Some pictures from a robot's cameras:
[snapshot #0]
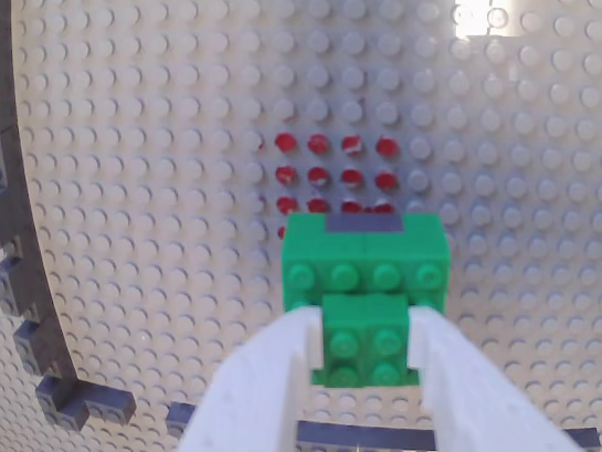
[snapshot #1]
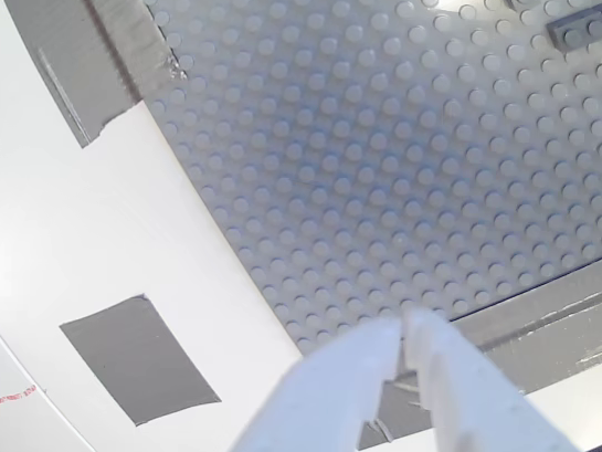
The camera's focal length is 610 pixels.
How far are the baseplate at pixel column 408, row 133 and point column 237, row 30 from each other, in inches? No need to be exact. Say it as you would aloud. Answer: Two inches
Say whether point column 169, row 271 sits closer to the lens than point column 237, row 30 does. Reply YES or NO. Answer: NO
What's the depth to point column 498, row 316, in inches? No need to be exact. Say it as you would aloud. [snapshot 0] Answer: Six inches
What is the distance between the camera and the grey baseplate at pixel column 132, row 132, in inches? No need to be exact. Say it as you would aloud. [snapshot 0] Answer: Six inches
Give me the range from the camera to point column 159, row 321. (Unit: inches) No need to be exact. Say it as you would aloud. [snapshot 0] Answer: Seven inches
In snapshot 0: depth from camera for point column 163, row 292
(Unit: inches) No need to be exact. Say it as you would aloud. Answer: Seven inches
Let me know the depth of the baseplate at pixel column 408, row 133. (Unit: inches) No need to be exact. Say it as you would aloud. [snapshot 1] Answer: Seven inches
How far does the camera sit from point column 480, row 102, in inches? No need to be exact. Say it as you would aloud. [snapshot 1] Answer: Seven inches
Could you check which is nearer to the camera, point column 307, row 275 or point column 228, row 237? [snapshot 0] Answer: Point column 307, row 275
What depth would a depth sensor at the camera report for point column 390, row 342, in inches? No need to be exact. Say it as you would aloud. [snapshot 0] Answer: Four inches
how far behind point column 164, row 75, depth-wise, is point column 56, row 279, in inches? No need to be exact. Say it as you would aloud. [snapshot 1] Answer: Two inches
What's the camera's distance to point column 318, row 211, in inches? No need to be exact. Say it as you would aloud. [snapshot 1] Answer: Eight inches
